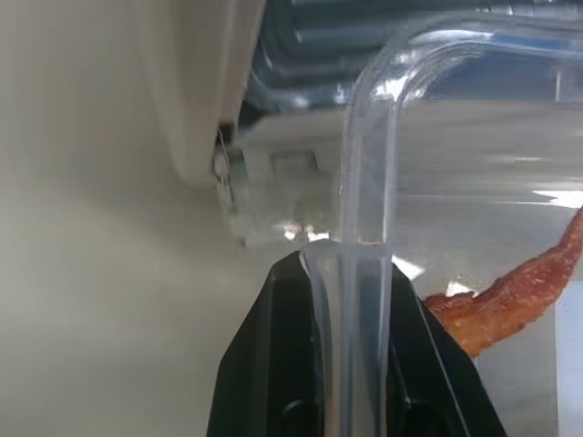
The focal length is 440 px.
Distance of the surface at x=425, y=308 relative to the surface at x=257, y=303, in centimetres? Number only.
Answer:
2.9
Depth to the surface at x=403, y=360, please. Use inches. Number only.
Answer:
2.5
